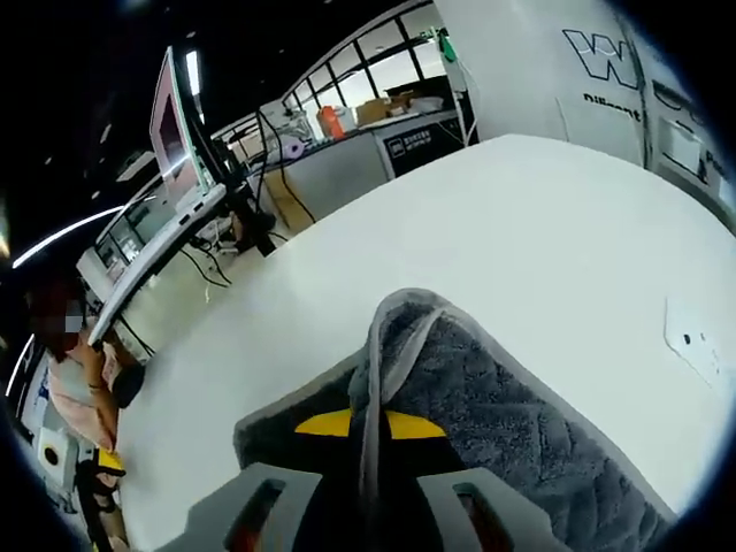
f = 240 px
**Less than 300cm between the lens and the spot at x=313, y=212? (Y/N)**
Y

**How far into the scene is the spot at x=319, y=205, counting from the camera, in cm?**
158.8cm or so.

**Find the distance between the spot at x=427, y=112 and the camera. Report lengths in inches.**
Its depth is about 64.2in.

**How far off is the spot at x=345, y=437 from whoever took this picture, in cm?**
8.3cm, roughly.

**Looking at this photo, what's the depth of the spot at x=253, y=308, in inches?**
10.7in.

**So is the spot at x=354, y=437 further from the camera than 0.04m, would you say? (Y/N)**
Y

